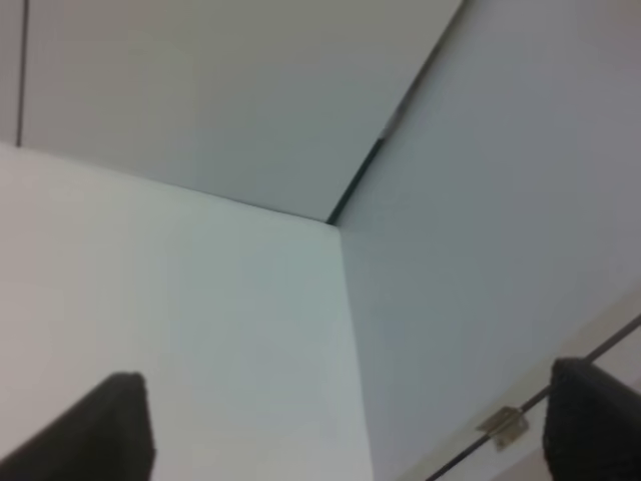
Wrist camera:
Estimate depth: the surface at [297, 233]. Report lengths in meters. 0.830 meters.
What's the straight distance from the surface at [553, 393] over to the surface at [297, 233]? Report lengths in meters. 0.719 meters.
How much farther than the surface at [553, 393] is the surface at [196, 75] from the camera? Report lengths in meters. 0.542 meters.
